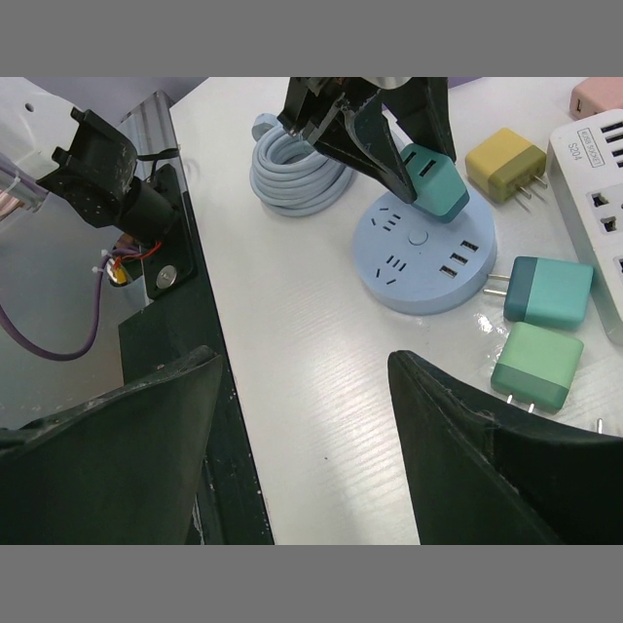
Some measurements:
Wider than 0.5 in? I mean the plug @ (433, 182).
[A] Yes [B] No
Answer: A
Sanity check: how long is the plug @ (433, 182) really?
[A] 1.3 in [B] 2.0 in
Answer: B
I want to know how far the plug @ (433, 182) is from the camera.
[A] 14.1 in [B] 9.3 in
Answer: B
